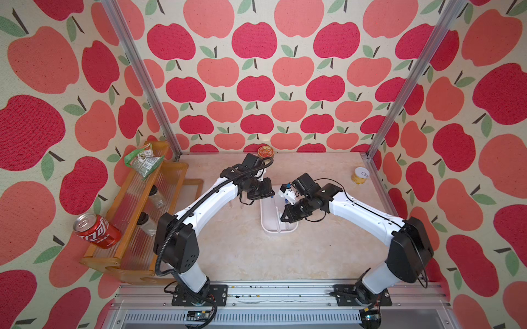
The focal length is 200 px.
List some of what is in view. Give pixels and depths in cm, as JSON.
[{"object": "yellow white can", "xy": [360, 175], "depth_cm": 105.3}]
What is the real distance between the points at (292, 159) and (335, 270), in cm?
62.4
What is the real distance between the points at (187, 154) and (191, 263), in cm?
88.4
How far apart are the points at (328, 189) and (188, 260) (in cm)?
42.8
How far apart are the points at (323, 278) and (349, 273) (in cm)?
10.7
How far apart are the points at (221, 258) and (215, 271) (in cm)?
5.6
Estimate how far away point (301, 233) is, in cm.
91.1
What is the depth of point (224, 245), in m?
0.881
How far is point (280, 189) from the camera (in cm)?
79.0
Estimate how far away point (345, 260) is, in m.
0.846
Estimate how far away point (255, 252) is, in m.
0.860
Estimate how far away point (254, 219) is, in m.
0.957
